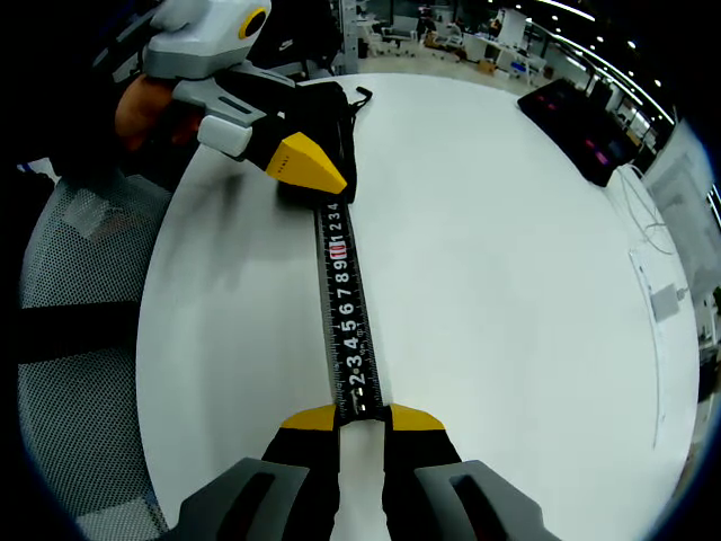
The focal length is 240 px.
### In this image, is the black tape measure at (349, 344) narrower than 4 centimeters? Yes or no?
yes

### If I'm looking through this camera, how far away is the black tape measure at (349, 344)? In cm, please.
11.8

